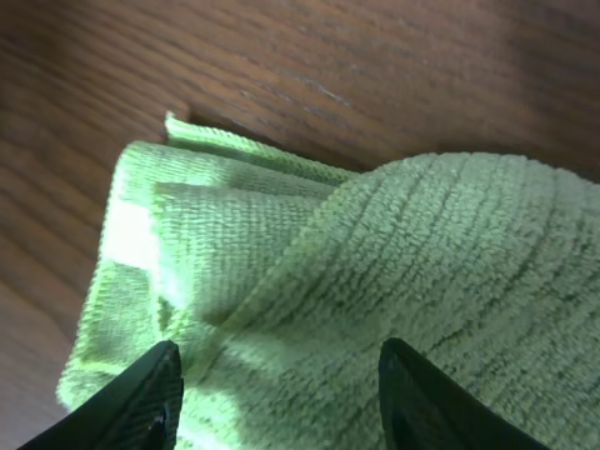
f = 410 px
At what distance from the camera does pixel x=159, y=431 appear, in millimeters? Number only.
80
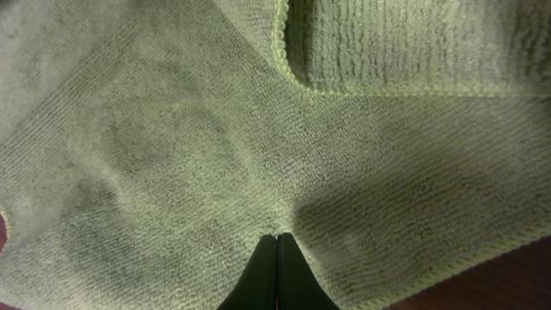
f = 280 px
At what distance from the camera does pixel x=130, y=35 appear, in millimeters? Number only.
147
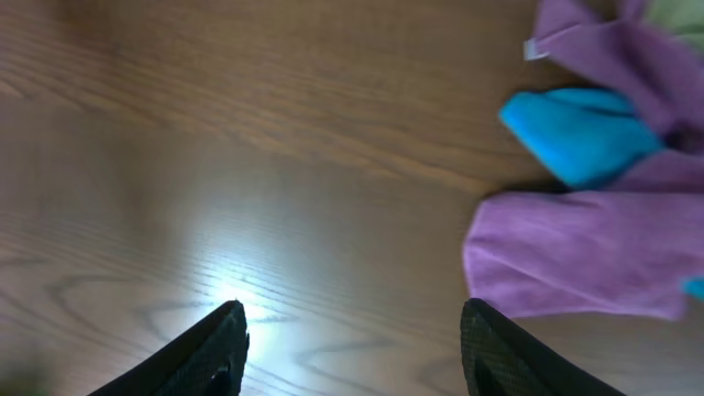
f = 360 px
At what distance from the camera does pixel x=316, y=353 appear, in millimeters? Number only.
408
